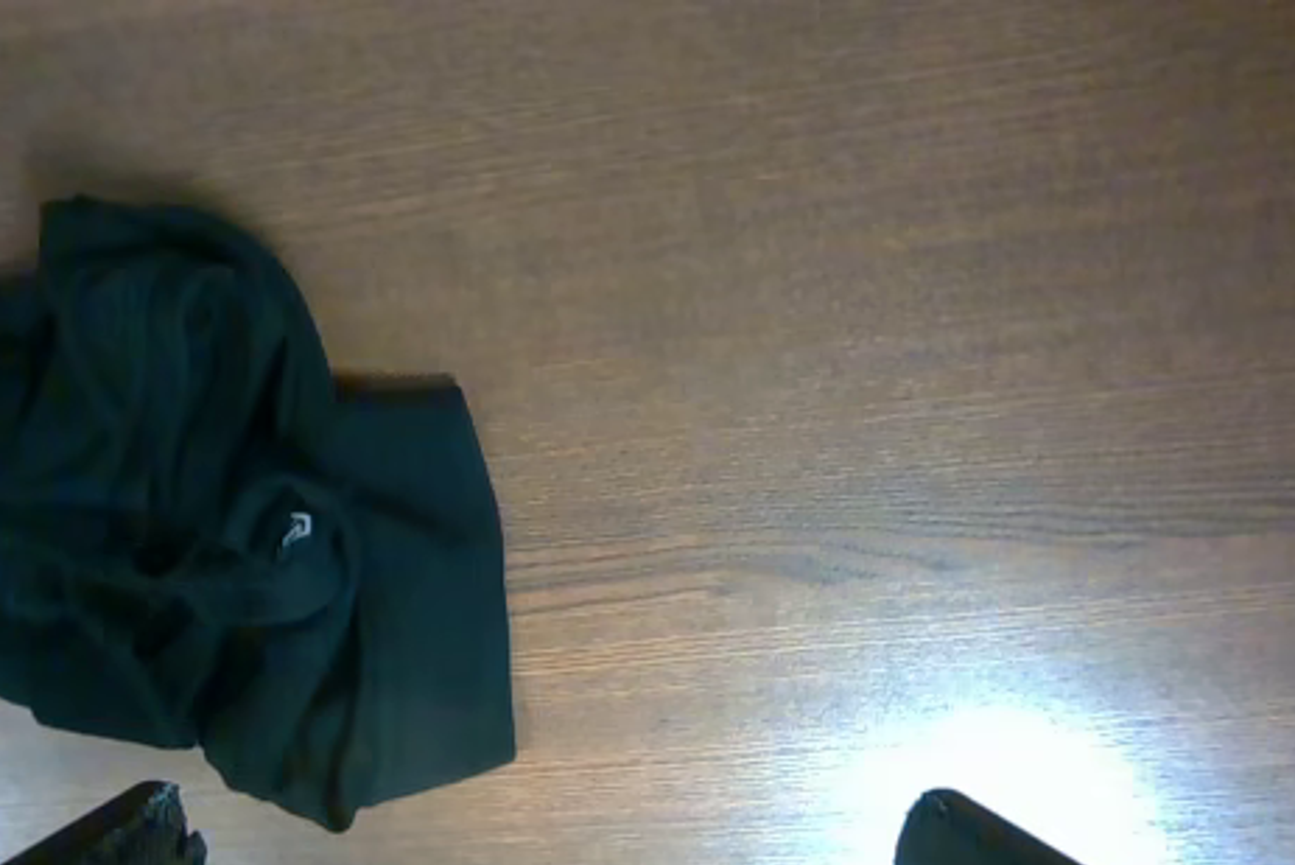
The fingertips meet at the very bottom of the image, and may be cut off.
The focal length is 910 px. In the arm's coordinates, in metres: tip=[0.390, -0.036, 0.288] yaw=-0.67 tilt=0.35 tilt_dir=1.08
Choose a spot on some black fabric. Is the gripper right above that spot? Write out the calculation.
Black fabric: pixel (37, 480)
Spot straight below the gripper: (591, 523)
Offset right in the picture ≈ -0.226 m
Offset up in the picture ≈ 0.018 m
Picture right, in the arm's axes = (cos(yaw), sin(yaw)) = (cos(-0.67), sin(-0.67)) = (0.784, -0.621)
Picture up, in the arm's axes = (-sin(yaw), cos(yaw)) = (0.621, 0.784)
Move = offset right × picture right + offset up × picture up = -0.226 × (0.784, -0.621) + 0.018 × (0.621, 0.784) = (-0.166, 0.154) m
Target = tip + move = (0.390, -0.036) + (-0.166, 0.154) = (0.224, 0.118) m
Length of the move = √((-0.166)² + 0.154²) = 0.226 m
Lined up (within 0.02 m)? 0.226 ≥ 0.02, so no
